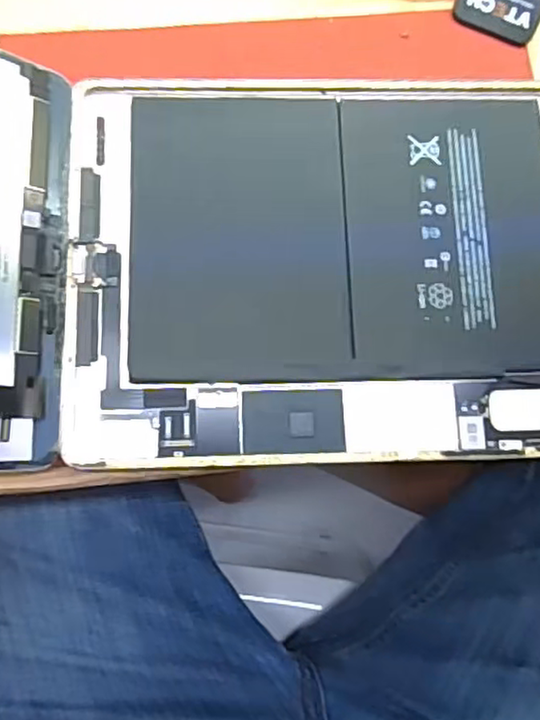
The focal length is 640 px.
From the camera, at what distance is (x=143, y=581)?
413mm

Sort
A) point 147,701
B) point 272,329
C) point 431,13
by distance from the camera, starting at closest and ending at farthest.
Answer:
1. point 272,329
2. point 431,13
3. point 147,701

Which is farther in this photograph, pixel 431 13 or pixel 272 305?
pixel 431 13

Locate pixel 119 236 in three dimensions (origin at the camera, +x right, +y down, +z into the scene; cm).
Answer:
(-6.4, -5.3, 26.6)

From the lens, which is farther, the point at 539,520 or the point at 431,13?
the point at 539,520

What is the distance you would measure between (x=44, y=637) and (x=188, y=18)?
356mm

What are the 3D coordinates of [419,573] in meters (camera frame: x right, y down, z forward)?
(0.111, 0.158, 0.511)

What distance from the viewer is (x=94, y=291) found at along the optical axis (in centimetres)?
26.2

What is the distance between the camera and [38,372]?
0.243 meters

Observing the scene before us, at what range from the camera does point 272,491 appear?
100.8 centimetres

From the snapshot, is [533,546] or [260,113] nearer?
[260,113]

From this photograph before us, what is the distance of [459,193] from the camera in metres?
0.285

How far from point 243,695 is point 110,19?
389 mm

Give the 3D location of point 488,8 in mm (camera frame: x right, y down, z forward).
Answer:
(102, -166, 297)

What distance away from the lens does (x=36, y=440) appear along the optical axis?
0.789ft

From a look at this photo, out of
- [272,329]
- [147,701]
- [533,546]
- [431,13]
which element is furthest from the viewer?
[533,546]

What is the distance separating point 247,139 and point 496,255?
120 millimetres

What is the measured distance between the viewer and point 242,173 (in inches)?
10.89

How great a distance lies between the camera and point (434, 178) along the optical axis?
0.285 metres

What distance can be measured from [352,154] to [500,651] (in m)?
0.341

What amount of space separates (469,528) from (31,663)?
0.327m

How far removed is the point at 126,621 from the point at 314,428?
8.56 inches

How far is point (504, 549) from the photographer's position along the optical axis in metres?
0.490
